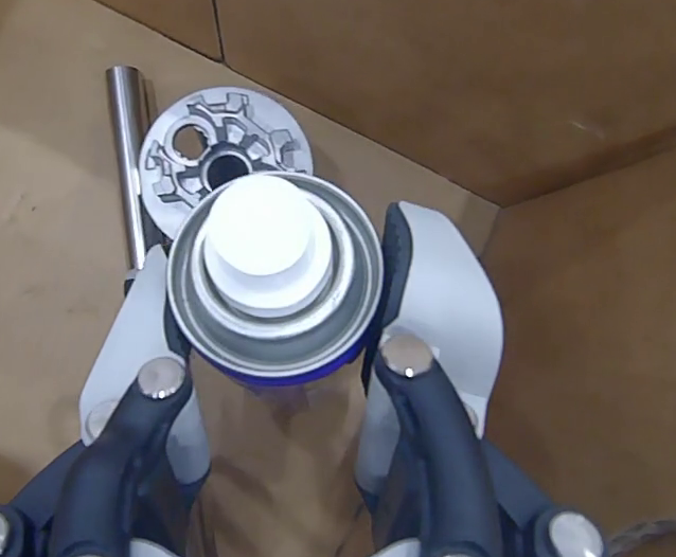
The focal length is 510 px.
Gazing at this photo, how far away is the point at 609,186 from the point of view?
0.537ft

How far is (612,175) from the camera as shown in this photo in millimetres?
165

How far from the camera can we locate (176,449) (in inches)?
3.51

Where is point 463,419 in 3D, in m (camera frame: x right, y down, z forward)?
(0.018, 0.023, 0.082)

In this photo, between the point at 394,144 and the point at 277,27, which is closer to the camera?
the point at 277,27

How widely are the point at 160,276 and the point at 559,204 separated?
146mm

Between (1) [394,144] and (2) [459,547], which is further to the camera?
(1) [394,144]

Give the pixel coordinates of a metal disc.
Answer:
[189, 145]

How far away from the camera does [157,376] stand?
8.8 centimetres

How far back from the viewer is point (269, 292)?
0.297ft

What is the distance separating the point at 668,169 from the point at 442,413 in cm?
10.5

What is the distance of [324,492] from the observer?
8.81 inches

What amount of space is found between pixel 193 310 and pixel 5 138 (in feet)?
0.583

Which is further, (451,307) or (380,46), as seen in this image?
(380,46)

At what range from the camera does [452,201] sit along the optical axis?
9.35 inches

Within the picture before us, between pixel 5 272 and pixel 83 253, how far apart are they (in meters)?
0.033

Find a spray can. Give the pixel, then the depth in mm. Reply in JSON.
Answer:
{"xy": [268, 259], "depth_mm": 87}

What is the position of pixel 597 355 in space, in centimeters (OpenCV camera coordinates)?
(6.7, 2.2, 14.2)

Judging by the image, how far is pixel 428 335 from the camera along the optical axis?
0.096m
